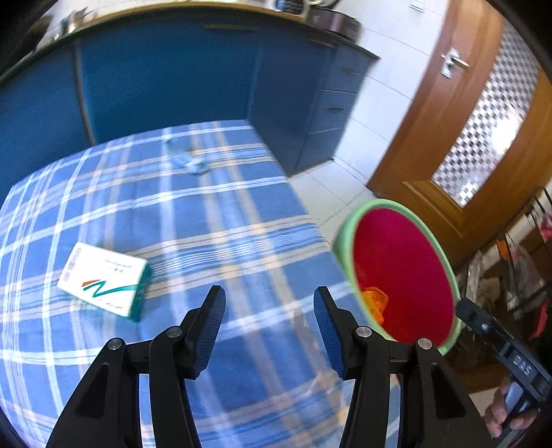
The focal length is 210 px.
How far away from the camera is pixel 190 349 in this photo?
72mm

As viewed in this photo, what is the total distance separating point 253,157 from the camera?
285mm

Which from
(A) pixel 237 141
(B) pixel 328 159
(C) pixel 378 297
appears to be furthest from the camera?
(B) pixel 328 159

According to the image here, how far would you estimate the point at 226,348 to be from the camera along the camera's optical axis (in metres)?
0.139

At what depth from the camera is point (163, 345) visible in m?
0.067

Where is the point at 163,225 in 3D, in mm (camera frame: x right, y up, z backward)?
(-107, 10, -191)

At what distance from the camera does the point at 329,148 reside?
3.948ft

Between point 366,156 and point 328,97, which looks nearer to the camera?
point 328,97

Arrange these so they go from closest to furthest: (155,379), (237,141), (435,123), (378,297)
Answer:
(155,379)
(237,141)
(378,297)
(435,123)

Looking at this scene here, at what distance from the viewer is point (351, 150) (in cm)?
120.5

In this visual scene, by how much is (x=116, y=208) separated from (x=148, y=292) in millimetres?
113

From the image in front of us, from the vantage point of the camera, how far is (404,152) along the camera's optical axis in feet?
2.986

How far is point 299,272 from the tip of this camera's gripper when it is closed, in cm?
6.5

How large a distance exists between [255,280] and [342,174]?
126.4cm

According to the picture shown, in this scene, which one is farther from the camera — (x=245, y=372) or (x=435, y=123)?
(x=435, y=123)

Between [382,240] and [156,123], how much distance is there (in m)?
0.571

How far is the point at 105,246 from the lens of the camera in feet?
0.535

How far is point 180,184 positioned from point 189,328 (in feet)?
0.630

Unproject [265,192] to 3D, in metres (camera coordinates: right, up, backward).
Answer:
(-0.007, 0.051, -0.245)

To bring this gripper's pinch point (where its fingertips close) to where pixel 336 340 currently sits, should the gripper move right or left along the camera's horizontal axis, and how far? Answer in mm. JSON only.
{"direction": "right", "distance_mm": 26}

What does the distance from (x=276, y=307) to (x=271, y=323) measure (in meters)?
0.014

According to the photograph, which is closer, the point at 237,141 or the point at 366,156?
the point at 237,141

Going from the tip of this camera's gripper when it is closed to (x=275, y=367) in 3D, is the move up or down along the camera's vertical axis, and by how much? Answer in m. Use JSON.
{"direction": "down", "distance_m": 0.064}

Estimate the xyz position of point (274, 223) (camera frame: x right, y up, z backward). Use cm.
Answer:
(0.3, 1.3, -21.9)

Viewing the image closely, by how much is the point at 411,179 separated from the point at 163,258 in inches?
48.06

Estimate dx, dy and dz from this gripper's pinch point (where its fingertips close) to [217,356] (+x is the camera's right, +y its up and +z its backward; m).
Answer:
(-0.039, -0.054, -0.004)

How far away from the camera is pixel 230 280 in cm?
17.4
